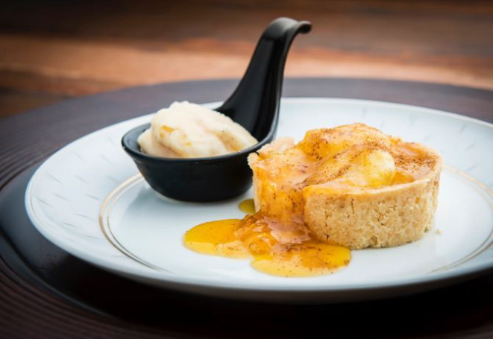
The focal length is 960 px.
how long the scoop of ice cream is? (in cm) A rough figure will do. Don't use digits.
Five centimetres.
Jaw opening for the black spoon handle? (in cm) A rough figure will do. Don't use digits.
Two centimetres.
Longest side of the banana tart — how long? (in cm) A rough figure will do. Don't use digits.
Eight centimetres.
